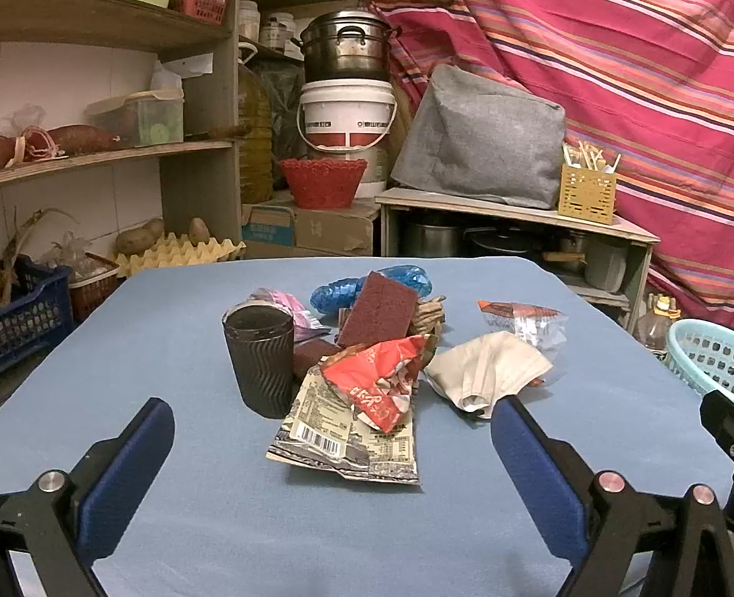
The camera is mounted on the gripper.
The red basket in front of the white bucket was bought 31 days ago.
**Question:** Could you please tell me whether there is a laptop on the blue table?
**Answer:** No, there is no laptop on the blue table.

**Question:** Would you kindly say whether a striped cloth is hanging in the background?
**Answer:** Yes, a striped cloth is hanging in the background.

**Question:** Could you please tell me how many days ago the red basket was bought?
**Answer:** 31 days ago

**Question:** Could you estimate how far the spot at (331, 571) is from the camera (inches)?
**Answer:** 6.9

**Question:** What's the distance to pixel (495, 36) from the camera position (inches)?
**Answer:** 41.2

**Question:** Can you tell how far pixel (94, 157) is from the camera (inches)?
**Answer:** 18.8

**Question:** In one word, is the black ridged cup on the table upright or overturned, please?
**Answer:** Upright

